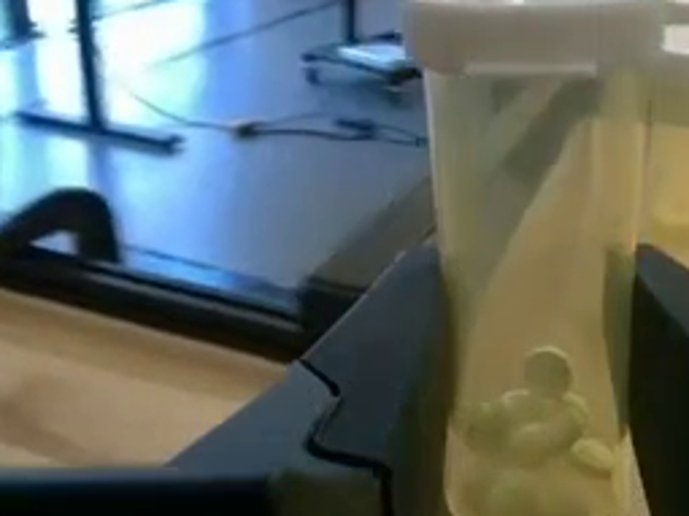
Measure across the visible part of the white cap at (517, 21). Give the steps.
Actual size ≈ 2.5 cm
Opposite edges: (403, 21), (663, 21)
Apparent size = 663 - 403 = 260 px
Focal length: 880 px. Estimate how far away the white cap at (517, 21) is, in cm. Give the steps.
Depth = focal length · actual size / apparent size = 880 · 2.5 / 260 = 8.5 cm
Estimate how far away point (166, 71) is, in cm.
379.4
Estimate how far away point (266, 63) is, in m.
3.94
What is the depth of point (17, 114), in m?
3.25
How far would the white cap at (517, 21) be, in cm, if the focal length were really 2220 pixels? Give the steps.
Depth = focal length · actual size / apparent size = 2220 · 2.5 / 260 = 21.3 cm
